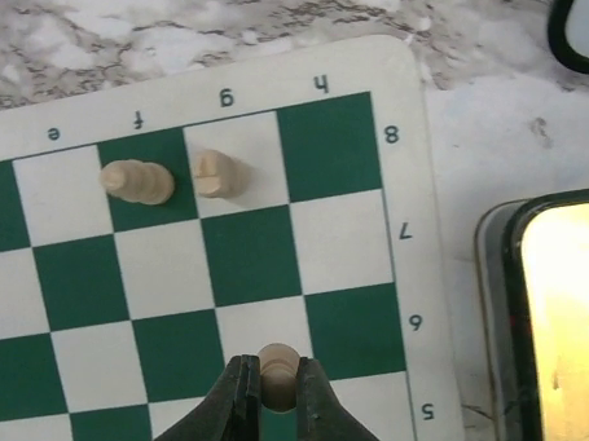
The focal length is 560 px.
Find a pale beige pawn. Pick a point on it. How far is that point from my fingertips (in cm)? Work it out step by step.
Where the fingertips would meet: at (280, 369), depth ≈ 14.9 cm
Pale beige pawn: at (135, 181), depth ≈ 19.4 cm
Forward = object depth - fingertip depth = 19.4 - 14.9 = 4.5 cm
Right of the fingertips ≈ -5.2 cm
Down from the fingertips ≈ -5.9 cm
Total distance = √(forward² + right² + down²) = √(4.5² + (-5.2)² + (-5.9)²) = 9.1 cm
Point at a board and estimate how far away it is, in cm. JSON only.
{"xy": [1, 317], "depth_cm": 24.2}
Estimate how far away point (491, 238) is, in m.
0.20
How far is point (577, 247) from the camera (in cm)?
21.4
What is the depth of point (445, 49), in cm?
21.0
